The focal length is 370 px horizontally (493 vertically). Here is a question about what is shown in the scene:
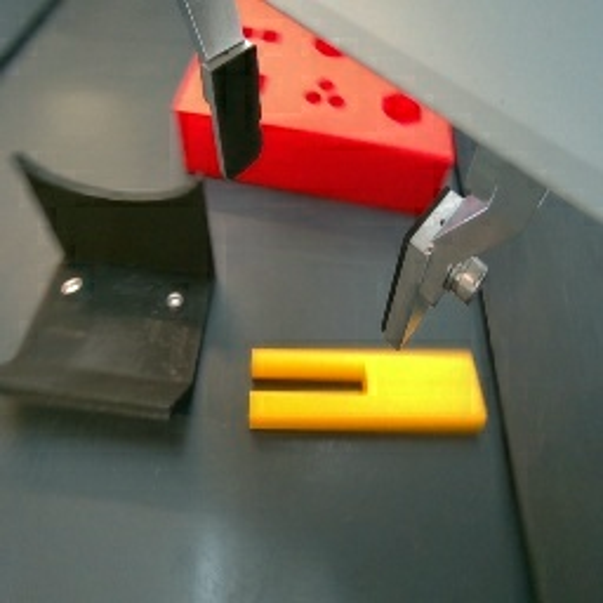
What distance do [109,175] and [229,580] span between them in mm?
278

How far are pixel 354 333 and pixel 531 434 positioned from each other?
12.0 cm

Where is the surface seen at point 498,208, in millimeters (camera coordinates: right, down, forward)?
(49, -17, 88)

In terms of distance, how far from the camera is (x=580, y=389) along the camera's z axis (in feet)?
0.700

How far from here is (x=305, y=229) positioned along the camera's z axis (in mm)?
316

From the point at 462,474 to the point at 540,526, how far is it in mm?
43

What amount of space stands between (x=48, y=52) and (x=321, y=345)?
0.421m

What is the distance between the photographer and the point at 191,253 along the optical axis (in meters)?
0.268

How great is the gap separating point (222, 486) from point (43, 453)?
0.111 m

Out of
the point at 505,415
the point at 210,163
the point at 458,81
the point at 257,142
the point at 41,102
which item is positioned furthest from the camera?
the point at 41,102

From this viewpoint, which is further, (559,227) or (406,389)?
(559,227)

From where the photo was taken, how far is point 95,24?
1.506 ft

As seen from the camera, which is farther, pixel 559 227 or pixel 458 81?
pixel 559 227

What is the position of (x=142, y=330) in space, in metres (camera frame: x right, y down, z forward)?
(-0.106, 0.015, 0.255)

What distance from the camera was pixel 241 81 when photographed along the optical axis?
0.154 meters

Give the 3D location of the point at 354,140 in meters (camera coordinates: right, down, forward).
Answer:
(0.048, -0.097, 0.295)

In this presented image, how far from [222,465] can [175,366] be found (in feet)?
0.194

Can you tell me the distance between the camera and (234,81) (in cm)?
15.2

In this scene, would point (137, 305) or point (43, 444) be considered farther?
point (137, 305)

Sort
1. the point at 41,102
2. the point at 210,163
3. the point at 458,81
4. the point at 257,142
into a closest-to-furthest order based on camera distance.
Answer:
the point at 458,81 → the point at 257,142 → the point at 210,163 → the point at 41,102

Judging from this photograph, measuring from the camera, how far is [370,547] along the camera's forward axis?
8.17 inches

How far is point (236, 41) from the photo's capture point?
150 millimetres

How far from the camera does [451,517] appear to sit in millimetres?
217
